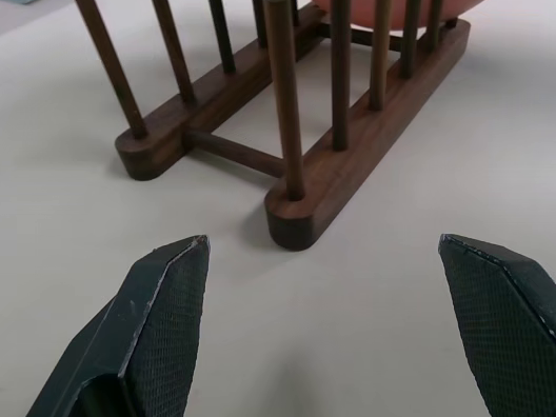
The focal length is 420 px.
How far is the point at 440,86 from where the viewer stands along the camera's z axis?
252 millimetres

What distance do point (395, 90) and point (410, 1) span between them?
1.71 inches

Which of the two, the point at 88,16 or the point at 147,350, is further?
the point at 88,16

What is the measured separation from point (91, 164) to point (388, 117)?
0.160 m

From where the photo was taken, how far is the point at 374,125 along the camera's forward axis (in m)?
0.204

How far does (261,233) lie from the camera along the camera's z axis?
7.21 inches

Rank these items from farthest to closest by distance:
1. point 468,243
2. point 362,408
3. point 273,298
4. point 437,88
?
point 437,88 > point 273,298 > point 362,408 > point 468,243

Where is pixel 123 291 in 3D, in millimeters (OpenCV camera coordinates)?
(-26, 14, 72)

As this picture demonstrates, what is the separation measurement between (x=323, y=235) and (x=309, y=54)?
17.3 centimetres

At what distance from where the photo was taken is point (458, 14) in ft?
0.826

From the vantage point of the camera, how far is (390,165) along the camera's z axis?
208 mm

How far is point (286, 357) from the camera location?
136mm

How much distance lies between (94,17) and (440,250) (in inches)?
6.62

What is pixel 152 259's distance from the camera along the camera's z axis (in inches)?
3.19

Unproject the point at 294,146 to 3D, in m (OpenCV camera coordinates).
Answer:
(0.006, -0.023, 0.157)

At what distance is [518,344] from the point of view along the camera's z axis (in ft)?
0.223

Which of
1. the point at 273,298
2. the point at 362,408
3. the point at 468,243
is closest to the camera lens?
the point at 468,243

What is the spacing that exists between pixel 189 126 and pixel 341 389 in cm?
15.9

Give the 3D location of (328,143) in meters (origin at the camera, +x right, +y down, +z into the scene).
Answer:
(0.024, -0.031, 0.197)

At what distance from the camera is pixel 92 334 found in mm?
64

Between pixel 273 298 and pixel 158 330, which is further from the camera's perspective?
pixel 273 298

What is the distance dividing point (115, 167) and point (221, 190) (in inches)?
2.55

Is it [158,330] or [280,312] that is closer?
[158,330]
